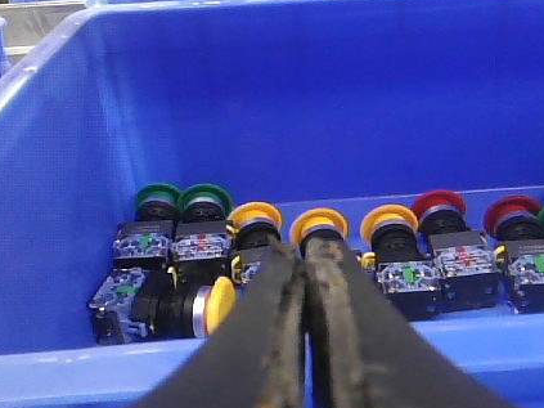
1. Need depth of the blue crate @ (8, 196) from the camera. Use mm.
276mm
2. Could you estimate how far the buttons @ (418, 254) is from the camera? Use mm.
386mm
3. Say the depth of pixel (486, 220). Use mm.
419mm
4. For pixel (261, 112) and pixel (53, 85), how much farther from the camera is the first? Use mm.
103mm
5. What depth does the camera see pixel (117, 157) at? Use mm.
433mm
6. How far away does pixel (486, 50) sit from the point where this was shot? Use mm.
418mm
